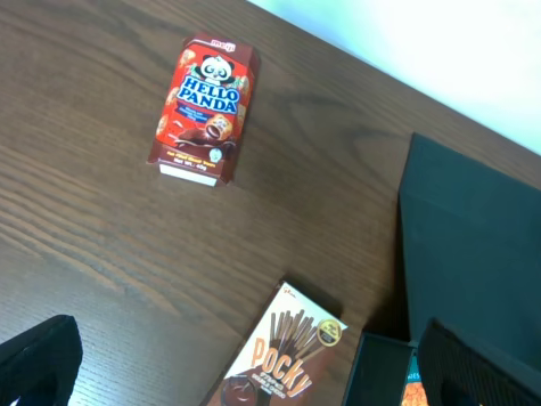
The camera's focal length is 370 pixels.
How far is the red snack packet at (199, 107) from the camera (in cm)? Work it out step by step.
True size ≈ 7.6 cm
Endpoints: (166, 98), (243, 119)
Size in the image = √((243 − 166)² + (119 − 98)²) = 80 px
Depth = focal length × true size ÷ size in the image = 370 × 7.6 ÷ 80 = 35.1 cm
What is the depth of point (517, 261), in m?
0.418
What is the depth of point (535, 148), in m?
0.493
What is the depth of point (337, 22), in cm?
44.5
